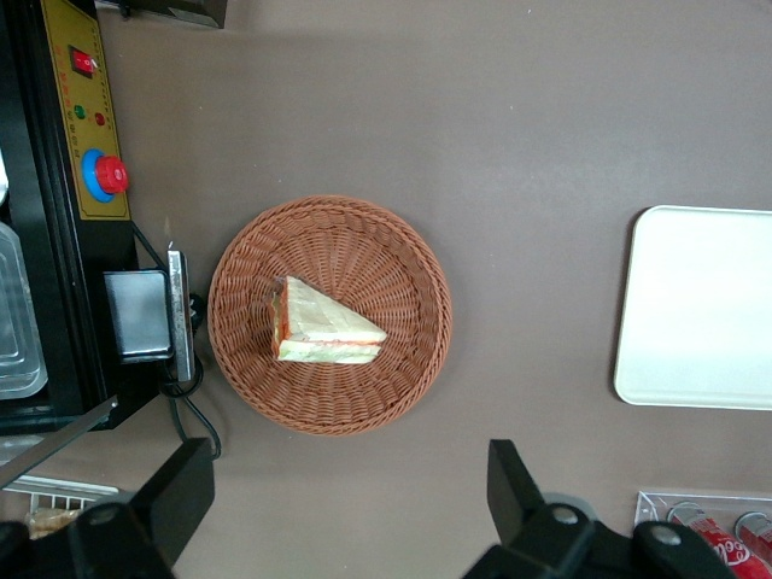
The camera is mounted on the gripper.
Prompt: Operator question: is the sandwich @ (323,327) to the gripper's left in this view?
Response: Yes

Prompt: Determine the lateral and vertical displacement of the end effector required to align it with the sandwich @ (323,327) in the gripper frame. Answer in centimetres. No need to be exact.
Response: 6 cm left, then 4 cm down

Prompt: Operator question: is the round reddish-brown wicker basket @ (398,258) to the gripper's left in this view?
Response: No

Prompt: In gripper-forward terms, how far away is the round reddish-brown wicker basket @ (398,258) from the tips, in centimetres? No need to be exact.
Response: 43 cm

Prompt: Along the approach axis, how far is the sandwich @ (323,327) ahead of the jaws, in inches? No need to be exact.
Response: 14 in

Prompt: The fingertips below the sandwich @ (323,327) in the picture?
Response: Yes

